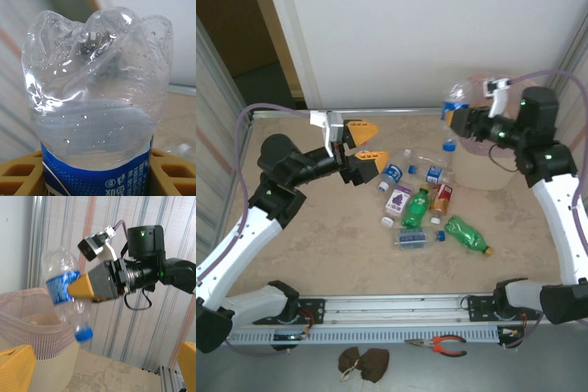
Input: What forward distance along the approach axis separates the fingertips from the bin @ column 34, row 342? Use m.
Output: 0.221
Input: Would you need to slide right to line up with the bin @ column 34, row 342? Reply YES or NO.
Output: NO
